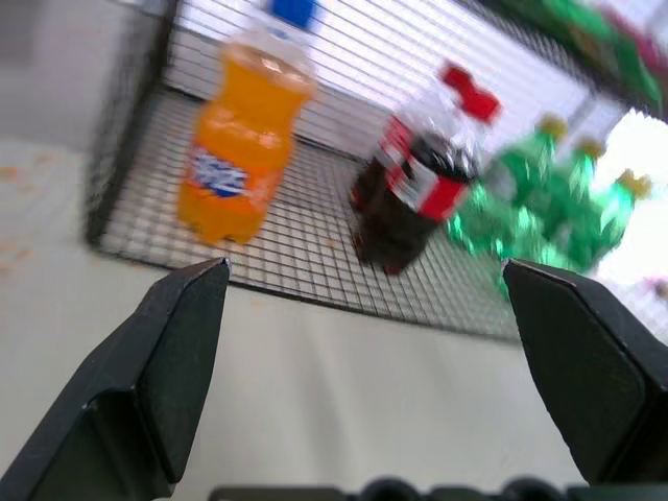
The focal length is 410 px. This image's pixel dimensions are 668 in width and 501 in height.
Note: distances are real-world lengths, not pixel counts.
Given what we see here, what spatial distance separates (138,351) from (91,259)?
198 mm

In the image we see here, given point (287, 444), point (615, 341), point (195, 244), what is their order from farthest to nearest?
point (195, 244)
point (287, 444)
point (615, 341)

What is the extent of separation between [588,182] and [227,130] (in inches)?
13.09

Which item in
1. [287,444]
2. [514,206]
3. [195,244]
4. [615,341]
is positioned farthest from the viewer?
[514,206]

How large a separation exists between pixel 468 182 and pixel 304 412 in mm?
197

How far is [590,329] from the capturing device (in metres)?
0.071

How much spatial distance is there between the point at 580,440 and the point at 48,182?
30.2 centimetres

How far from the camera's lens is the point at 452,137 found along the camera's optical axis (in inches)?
11.52

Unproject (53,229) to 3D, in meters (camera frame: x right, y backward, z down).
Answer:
(-0.160, -0.233, -0.013)

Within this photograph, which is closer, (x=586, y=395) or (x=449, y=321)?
(x=586, y=395)

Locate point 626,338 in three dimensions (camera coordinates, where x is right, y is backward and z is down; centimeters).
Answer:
(4.7, -6.5, 1.4)

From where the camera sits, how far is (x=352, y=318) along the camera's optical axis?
0.963 ft

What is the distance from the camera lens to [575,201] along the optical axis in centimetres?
37.9

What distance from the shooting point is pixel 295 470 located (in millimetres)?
191

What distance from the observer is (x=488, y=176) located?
429mm

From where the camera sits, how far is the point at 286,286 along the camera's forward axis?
28.6cm

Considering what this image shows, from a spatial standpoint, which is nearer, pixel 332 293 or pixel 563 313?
pixel 563 313

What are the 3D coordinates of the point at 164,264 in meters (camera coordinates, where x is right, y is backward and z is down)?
(-0.103, -0.251, 0.008)

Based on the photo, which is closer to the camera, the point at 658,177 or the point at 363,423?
the point at 363,423

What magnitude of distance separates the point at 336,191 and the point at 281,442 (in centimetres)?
28.0

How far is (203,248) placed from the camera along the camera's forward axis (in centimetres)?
27.7

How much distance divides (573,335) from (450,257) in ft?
1.226

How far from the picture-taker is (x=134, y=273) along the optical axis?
23.6 centimetres
